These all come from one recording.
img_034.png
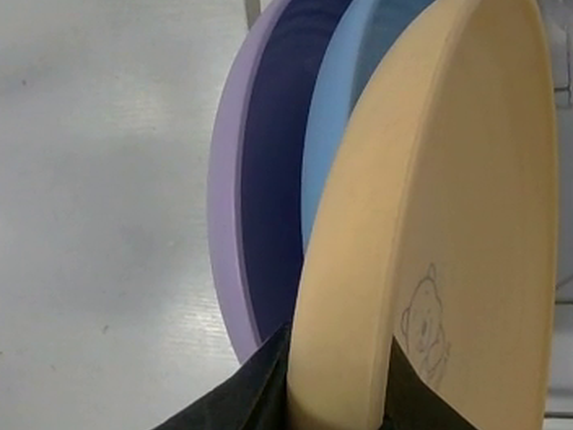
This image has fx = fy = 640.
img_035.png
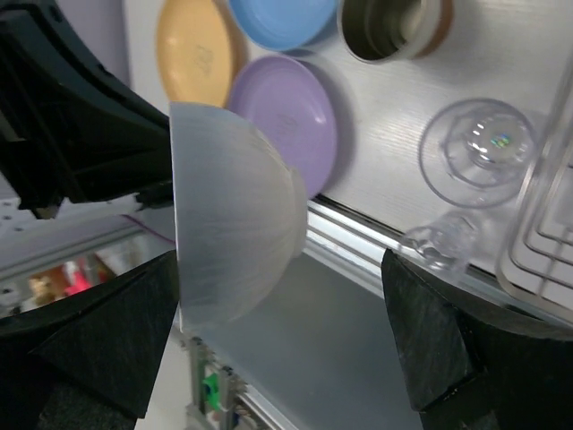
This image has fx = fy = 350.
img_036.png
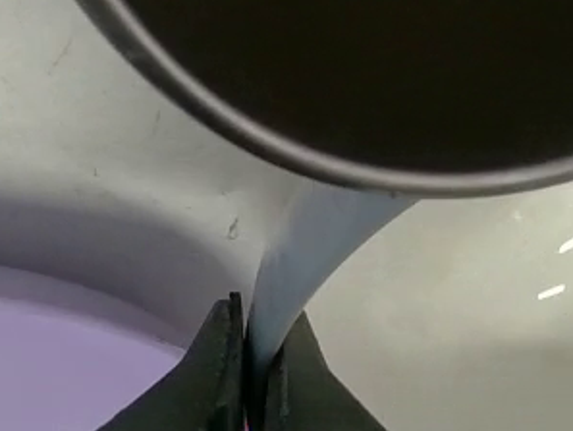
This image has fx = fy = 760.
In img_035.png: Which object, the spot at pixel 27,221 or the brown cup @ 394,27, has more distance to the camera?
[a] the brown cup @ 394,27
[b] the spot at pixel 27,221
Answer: b
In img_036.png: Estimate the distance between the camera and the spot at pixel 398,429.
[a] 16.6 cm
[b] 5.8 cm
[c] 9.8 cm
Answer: a
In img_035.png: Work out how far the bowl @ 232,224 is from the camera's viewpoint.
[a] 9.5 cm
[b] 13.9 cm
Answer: b
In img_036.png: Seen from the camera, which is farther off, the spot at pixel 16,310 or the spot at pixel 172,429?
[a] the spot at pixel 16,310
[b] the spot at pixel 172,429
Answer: a
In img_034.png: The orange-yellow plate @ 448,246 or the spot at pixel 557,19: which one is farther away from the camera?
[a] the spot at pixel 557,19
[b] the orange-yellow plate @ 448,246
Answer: a
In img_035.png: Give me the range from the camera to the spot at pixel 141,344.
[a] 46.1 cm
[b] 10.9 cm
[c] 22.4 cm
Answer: b
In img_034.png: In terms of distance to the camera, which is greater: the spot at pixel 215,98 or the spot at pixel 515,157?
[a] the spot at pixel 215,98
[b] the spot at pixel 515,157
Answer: a
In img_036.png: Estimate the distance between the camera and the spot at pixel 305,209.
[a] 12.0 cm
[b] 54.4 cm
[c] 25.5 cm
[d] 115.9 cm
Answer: a
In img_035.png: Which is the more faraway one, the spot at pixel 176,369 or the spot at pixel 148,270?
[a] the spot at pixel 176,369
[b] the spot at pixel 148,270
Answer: a
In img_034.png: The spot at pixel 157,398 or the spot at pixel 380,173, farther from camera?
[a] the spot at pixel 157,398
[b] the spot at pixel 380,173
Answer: a
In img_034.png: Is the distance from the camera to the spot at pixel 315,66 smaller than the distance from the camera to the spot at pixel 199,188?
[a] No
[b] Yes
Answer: b
